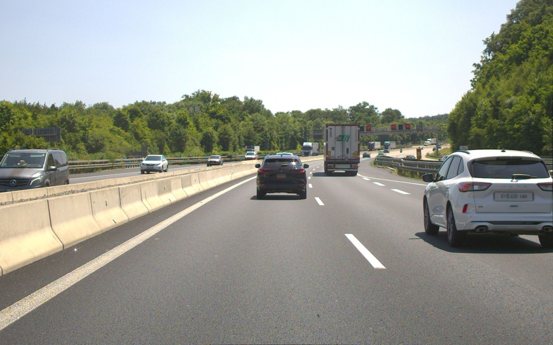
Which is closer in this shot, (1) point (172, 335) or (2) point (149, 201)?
(1) point (172, 335)

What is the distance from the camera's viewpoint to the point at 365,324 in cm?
901

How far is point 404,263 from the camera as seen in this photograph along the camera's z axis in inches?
569

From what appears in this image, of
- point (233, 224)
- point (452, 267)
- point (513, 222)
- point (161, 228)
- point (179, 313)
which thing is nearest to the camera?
point (179, 313)

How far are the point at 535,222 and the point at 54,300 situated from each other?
7518mm

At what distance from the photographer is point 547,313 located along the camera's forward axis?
9692mm

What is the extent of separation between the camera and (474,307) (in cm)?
1016

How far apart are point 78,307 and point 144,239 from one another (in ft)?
26.0

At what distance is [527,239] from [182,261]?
17.8 ft

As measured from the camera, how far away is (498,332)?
871 centimetres

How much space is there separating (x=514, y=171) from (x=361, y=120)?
195 feet

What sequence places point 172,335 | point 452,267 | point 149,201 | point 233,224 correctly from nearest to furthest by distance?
point 172,335 < point 452,267 < point 233,224 < point 149,201

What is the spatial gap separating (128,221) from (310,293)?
35.6 ft

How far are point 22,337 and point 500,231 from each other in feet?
27.6

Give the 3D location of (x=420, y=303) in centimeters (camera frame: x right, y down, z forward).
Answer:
(151, 139, 1023)

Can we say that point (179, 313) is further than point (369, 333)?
Yes

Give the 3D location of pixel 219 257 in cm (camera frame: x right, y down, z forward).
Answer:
(-84, 133, 1496)

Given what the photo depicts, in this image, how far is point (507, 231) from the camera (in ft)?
47.8

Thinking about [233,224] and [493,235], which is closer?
[493,235]

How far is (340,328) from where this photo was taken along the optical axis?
8.76m

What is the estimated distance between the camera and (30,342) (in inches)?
315

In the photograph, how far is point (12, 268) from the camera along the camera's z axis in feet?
40.7

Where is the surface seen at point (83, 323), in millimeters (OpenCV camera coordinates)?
(-1741, 1395, 8977)
